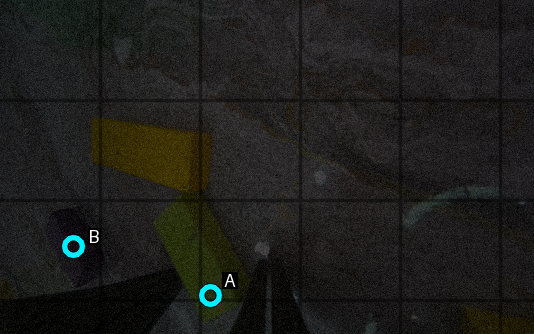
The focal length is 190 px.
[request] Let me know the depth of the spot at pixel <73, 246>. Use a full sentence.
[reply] In camera coordinates, the spot at pixel <73, 246> has a depth of 0.158 metres.
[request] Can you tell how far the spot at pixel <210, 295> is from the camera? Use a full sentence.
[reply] The spot at pixel <210, 295> appears at a camera distance of 0.098 metres.
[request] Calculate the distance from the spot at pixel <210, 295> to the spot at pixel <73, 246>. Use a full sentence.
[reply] From the spot at pixel <210, 295> to the spot at pixel <73, 246> it is 0.146 metres.
